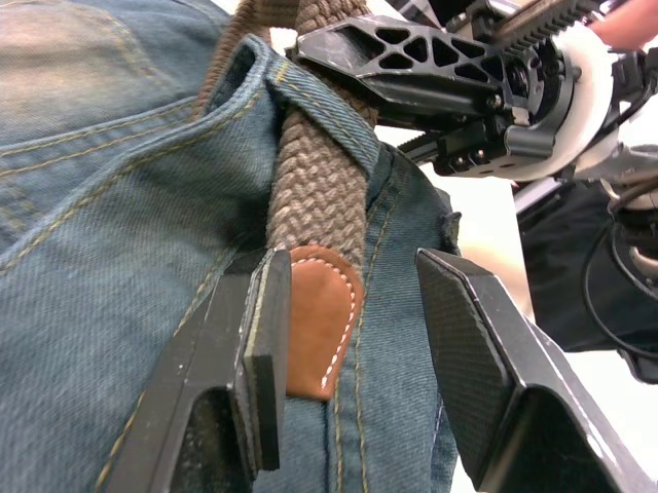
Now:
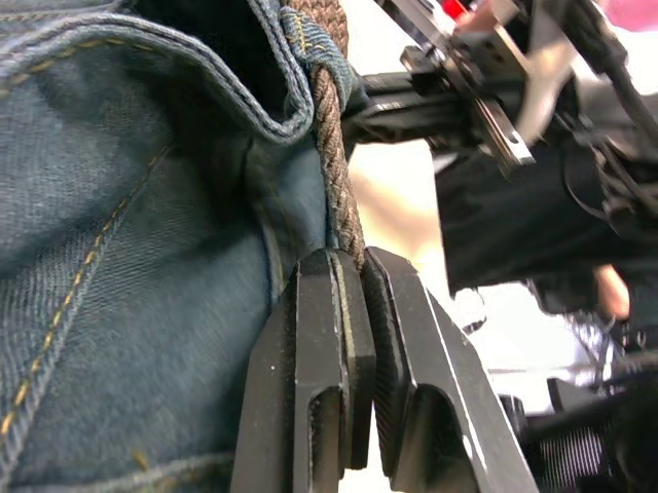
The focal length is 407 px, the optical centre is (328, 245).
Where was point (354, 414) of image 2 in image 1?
on the gripper
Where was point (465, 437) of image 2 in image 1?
on the gripper
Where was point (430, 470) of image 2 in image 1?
on the gripper
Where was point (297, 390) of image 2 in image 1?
on the gripper
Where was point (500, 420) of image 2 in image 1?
on the gripper
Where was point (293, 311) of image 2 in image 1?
on the gripper
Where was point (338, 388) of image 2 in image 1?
on the gripper
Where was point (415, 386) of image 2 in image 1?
on the gripper
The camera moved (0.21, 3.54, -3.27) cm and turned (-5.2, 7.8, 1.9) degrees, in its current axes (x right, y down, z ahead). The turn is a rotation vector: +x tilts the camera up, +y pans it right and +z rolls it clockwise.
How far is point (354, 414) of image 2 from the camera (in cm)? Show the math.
Match in image 1: it moves with the camera, so can't triangulate
Depth by eye ~ 6.5 cm
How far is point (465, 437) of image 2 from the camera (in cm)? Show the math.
Match in image 1: it moves with the camera, so can't triangulate
Depth by eye ~ 5.4 cm
